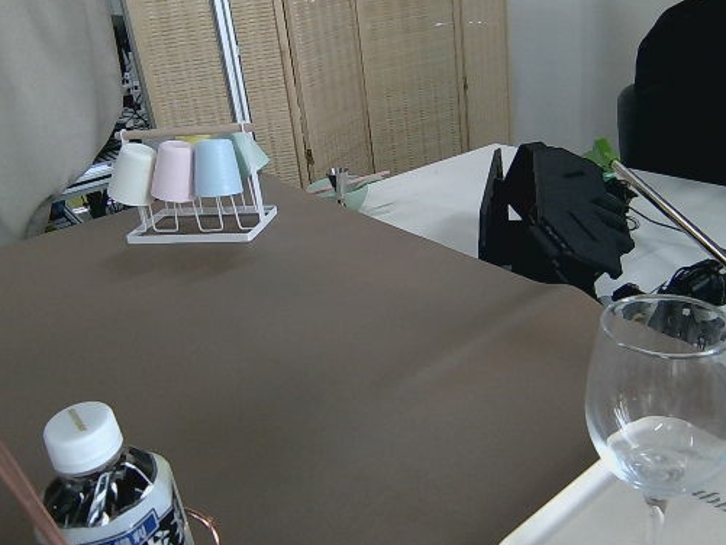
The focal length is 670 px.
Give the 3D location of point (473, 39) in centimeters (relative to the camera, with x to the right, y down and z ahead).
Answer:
(39.6, -83.8, 240.3)

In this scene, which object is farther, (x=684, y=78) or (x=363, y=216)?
(x=684, y=78)

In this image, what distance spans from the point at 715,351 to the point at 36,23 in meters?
1.727

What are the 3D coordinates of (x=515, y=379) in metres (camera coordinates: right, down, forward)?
(0.146, 0.102, 0.648)

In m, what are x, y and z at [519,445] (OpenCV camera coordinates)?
(0.130, 0.144, 0.563)

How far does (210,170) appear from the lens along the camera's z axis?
3.351 ft

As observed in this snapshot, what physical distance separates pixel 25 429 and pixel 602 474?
541 mm

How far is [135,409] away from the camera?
2.221ft

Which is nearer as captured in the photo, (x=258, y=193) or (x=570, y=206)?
(x=570, y=206)

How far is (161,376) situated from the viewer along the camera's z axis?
28.69 inches

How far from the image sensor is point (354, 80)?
213.0 centimetres

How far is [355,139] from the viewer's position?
217.9 centimetres

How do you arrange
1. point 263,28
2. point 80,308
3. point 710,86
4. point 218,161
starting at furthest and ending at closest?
point 263,28 → point 710,86 → point 218,161 → point 80,308

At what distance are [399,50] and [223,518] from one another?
1941 millimetres

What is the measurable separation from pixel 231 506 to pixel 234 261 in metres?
0.510

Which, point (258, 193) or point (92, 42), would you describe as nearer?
point (258, 193)

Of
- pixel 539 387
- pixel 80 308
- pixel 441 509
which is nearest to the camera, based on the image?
pixel 441 509

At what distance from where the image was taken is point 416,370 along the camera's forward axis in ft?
2.230

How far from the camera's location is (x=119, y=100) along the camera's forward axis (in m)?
1.888

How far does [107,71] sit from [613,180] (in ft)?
4.510

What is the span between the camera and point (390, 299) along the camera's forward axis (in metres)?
0.827

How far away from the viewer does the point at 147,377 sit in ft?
2.392

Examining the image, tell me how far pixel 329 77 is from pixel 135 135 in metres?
1.000
